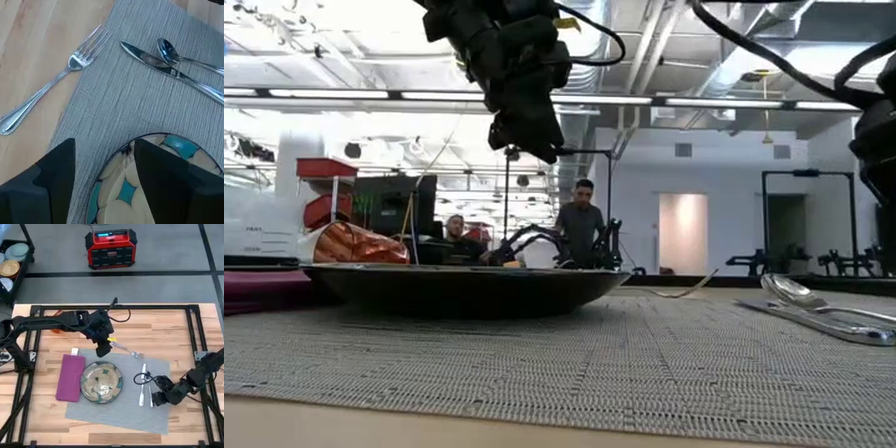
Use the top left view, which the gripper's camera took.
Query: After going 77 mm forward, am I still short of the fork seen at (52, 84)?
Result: yes
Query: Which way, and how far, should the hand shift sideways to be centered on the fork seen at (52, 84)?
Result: Probably 61 mm left.
